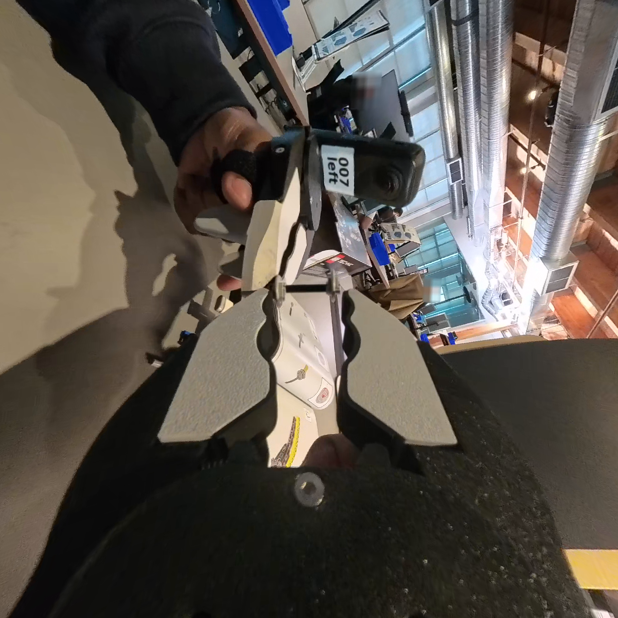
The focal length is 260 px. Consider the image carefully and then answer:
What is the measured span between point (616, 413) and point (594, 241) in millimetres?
5176

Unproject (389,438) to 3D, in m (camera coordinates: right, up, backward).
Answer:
(0.020, -0.032, -0.064)

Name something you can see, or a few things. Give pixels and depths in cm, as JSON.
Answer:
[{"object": "axle", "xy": [306, 287], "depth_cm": 14.7}]

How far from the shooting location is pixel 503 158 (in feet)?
15.078

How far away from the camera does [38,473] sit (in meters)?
0.123

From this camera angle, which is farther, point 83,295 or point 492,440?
point 83,295

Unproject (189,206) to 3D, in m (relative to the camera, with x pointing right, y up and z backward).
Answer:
(-0.095, 0.081, -0.206)

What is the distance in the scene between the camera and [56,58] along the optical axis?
19.8cm

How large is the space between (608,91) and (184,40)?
310.9 cm

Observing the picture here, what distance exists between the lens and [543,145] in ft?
11.771

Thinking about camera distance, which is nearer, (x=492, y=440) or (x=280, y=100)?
(x=492, y=440)

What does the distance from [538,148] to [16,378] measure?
546.2 cm

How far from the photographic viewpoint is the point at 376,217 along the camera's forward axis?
9.879 feet

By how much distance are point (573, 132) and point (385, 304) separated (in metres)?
2.346

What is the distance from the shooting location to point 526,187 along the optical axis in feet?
14.572

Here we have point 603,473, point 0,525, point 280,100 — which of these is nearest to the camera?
point 0,525

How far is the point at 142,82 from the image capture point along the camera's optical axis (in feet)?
0.678

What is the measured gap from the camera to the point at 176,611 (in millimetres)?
37
